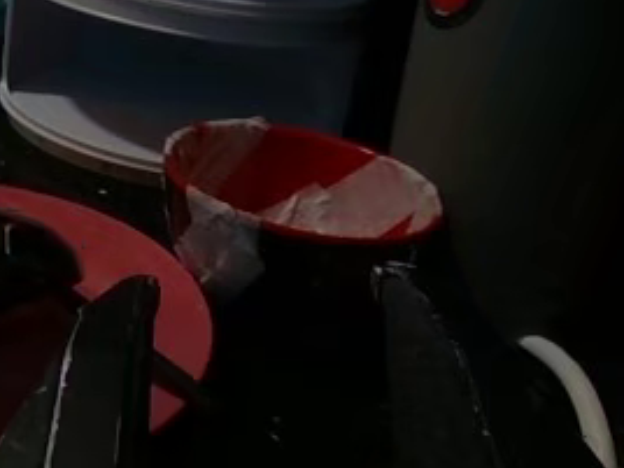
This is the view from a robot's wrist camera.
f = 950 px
I need to know: is the spot at pixel (x=559, y=313) over 30 centimetres from the camera? Answer in JSON. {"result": true}
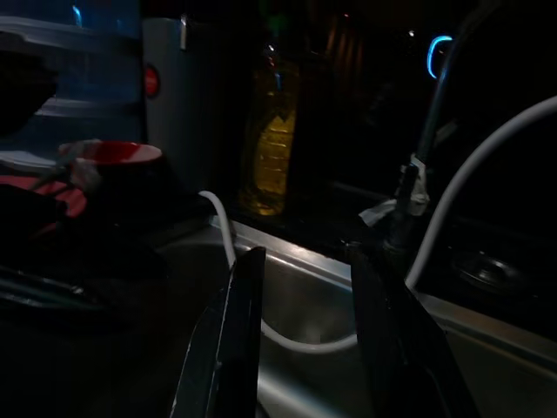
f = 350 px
I need to know: is the spot at pixel (x=75, y=31) over 30 centimetres from the camera? Answer in JSON. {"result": true}
